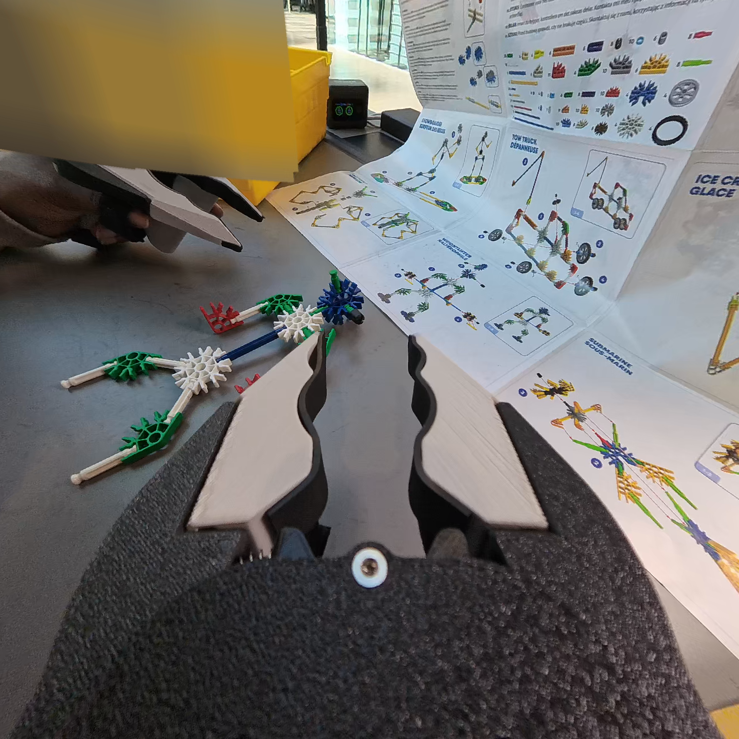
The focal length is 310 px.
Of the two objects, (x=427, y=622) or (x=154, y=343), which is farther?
(x=154, y=343)

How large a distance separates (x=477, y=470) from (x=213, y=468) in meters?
0.063

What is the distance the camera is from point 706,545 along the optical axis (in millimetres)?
174

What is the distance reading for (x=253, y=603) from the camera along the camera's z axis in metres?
0.047

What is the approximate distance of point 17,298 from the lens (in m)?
0.259

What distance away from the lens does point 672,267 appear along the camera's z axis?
23.1cm

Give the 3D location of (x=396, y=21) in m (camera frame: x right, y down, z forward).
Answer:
(0.361, -4.694, 4.185)

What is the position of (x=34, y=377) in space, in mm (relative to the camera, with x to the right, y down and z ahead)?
(-232, 5, 214)

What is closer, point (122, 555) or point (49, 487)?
point (122, 555)

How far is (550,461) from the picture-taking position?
76mm

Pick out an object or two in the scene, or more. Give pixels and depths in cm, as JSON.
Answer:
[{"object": "small screen", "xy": [347, 104], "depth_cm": 53.4}]

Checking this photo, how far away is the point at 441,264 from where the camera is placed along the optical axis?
32.4cm

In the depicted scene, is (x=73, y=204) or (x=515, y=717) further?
(x=73, y=204)

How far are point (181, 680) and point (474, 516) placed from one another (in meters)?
0.053

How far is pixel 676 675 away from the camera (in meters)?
0.044

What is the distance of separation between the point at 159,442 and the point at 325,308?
14.2 centimetres

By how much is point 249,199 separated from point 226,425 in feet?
1.198

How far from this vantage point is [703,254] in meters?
0.214
